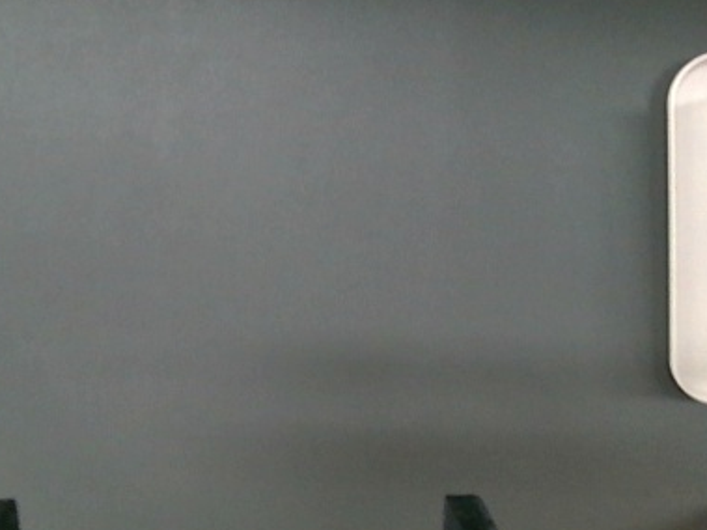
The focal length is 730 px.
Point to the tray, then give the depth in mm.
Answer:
[694,239], 581 mm

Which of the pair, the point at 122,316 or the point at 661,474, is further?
the point at 661,474

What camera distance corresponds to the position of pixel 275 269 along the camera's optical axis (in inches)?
21.82

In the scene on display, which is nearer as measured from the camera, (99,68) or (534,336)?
(99,68)

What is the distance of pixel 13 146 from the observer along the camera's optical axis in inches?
20.68

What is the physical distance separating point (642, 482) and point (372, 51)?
401 millimetres

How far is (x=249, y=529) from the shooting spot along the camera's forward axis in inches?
22.68

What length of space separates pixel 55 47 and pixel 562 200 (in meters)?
0.400

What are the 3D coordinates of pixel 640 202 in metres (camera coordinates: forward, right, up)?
(0.575, 0.217, 0.048)

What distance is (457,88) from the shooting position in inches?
21.75

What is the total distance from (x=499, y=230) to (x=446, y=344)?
0.316ft

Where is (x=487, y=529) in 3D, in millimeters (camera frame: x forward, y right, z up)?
(132, 24, -47)

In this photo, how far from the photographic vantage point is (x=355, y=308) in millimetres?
563

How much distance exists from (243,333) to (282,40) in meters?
0.224

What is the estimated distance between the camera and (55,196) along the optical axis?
532 millimetres

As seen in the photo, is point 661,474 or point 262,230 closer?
point 262,230

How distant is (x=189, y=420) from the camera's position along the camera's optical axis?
0.562 m

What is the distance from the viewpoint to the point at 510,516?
1.948ft
